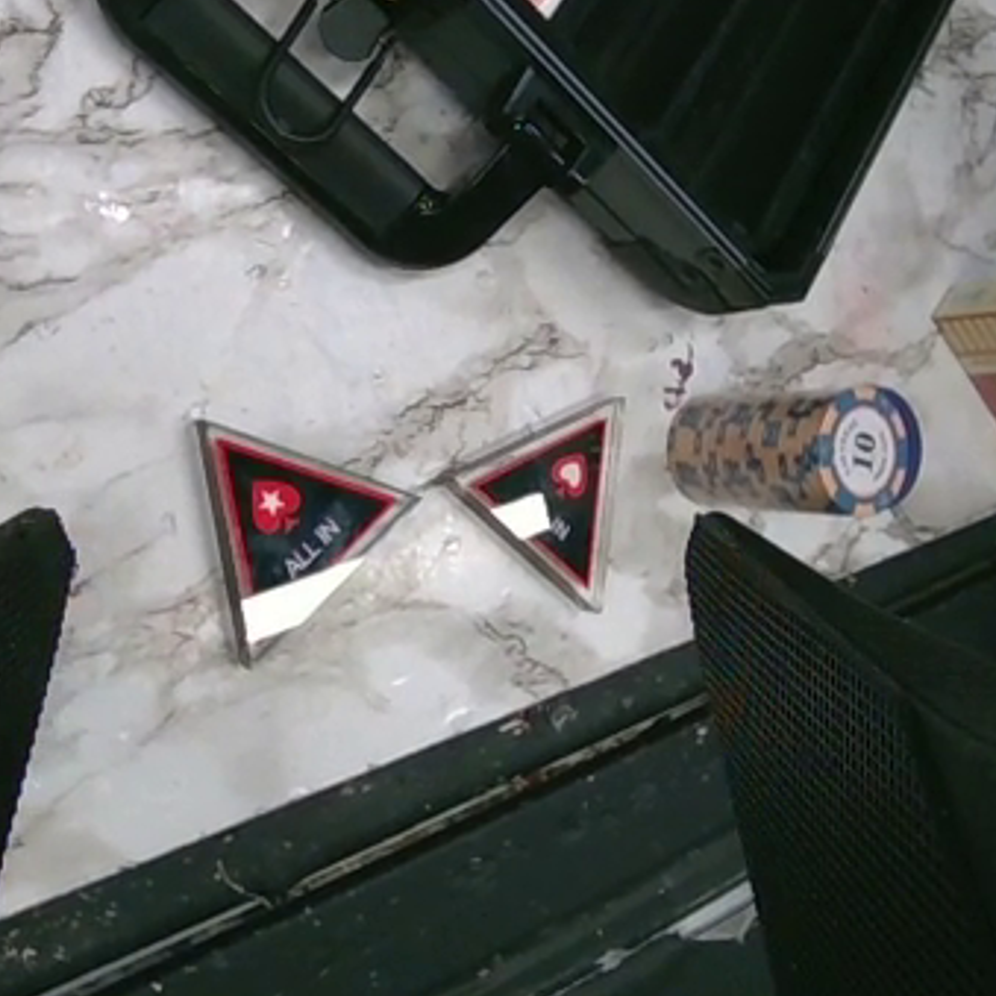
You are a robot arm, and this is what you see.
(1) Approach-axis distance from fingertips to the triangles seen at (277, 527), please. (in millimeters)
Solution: 96 millimetres.
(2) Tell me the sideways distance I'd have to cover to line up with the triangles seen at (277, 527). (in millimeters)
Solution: 35 millimetres to the left.
